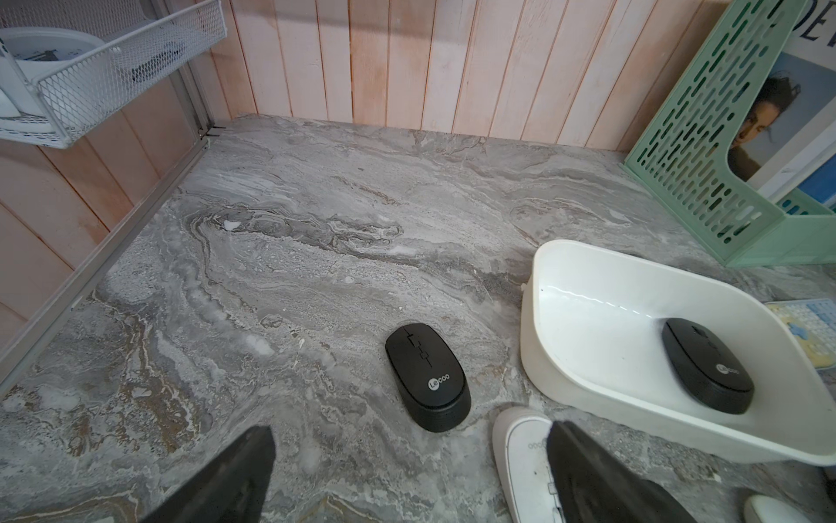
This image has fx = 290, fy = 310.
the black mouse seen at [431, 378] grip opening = 2 inches
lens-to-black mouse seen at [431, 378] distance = 10 inches
